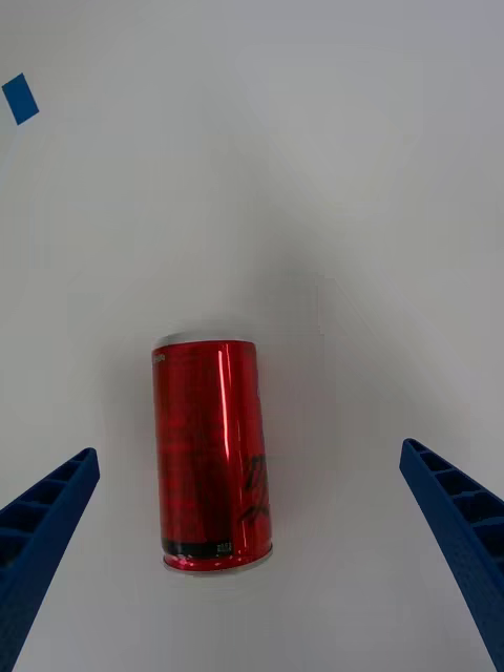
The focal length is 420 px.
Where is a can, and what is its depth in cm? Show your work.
Pixel: (211, 453)
Endpoints: (201, 340), (219, 570)
Apparent span = sqrt((219 - 201)^2 + (570 - 340)^2) = 231 px
Physical span ≈ 9.8 cm
Distance = focal length * physical span / apparent span = 420 * 9.8 / 231 = 17.8 cm
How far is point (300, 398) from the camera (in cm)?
22.4
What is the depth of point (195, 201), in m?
0.255
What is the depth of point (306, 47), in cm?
25.7
